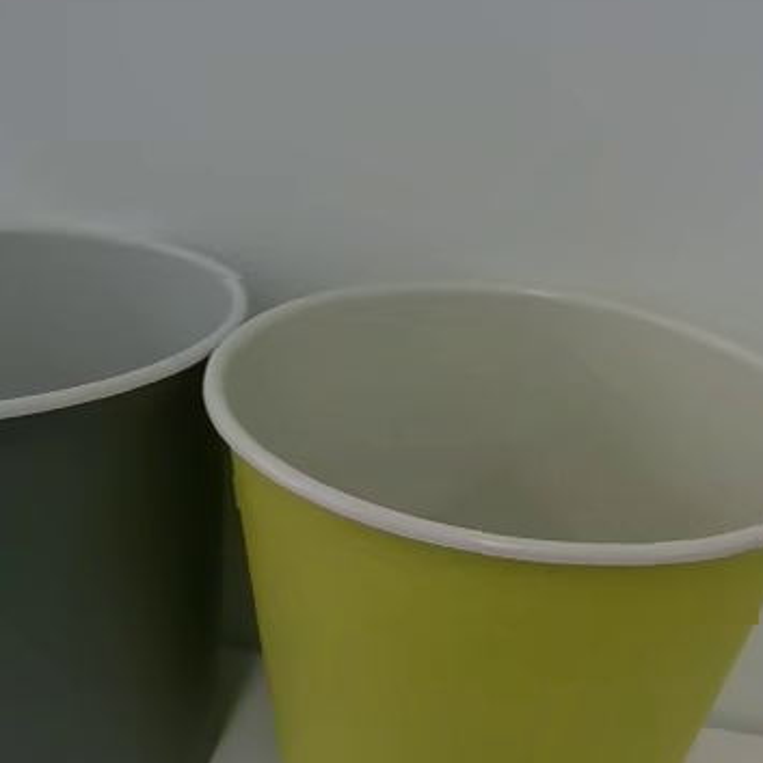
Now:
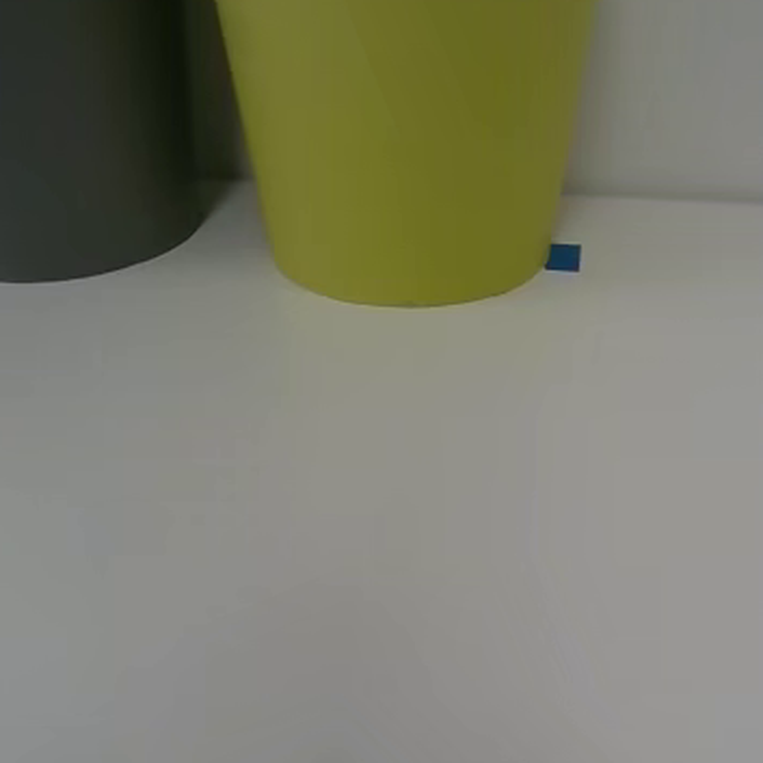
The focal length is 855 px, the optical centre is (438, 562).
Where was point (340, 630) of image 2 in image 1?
out of view
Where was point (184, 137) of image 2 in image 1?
[209, 689]
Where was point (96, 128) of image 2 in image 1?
[103, 741]
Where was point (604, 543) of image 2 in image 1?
out of view
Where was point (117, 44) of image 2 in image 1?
[141, 661]
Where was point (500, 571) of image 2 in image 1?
out of view
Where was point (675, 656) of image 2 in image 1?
out of view
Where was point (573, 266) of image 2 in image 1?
out of view
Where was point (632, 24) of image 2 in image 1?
hidden
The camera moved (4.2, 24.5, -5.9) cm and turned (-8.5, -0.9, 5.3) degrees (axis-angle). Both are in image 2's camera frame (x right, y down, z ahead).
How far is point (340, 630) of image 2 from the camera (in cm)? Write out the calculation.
Same point in image 1: out of view, so can't triangulate
Depth ≈ 26.0 cm
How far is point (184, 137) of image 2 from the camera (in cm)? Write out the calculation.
Same point in image 1: (209, 689)
Lens distortion: small
Corrected for the turn = (209, 689) rotated by (8.5, 0.9, -5.3) degrees = (233, 581)
Parallax in y = 581 - 137 = 444 px
Pixels from centre = 581 - 562 = 19 px
Depth = (focal length · move down - pixels from centre · move ahead) / parallax = (855 · 24.5 - 19 · (-5.9)) / 444 = (20947.5 - (-112.1)) / 444 = 21059.6 / 444 = 47.4 cm
